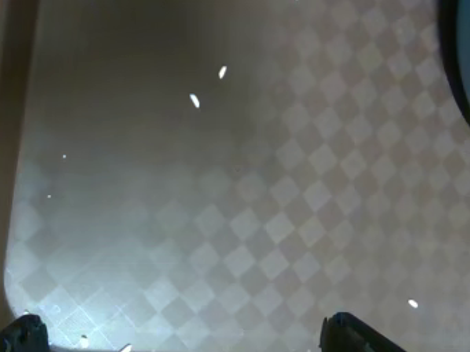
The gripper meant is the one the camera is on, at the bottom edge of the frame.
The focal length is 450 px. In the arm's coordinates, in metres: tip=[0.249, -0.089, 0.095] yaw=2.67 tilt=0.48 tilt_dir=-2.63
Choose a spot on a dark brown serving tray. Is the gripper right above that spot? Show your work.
Dark brown serving tray: at (213, 204)
Where the gripper would land: (114, 243)
Gap right in the picture ≈ 0.045 m
Gap up in the picture ≈ 0.016 m
Picture right, in the arm's axes = (cos(yaw), sin(yaw)) = (cos(2.67), sin(2.67)) = (-0.891, 0.454)
Picture up, in the arm's axes = (-sin(yaw), cos(yaw)) = (-0.454, -0.891)
Move = gap right · picture right + gap up · picture up = 0.045 · (-0.891, 0.454) + 0.016 · (-0.454, -0.891) = (-0.047, 0.006) m
Goal = tip + move = (0.249, -0.089) + (-0.047, 0.006) = (0.202, -0.083) m
Length of the move = √((-0.047)² + 0.006²) = 0.047 m
Lined up (within 0.02 m)? 0.047 ≥ 0.02, so no
